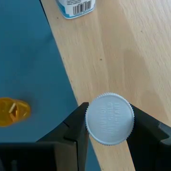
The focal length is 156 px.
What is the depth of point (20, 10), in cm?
31.5
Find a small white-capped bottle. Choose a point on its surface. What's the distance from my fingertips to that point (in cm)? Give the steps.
Where the fingertips would meet: pixel (110, 110), depth ≈ 10.9 cm
Small white-capped bottle: pixel (109, 117), depth ≈ 7.5 cm
Forward = object depth - fingertip depth = 7.5 - 10.9 = -3.4 cm
Right of the fingertips ≈ -0.3 cm
Down from the fingertips ≈ -0.2 cm
Distance = √(forward² + right² + down²) = √((-3.4)² + (-0.3)² + (-0.2)²) = 3.4 cm
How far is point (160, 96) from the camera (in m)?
0.16
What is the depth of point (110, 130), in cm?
7.4
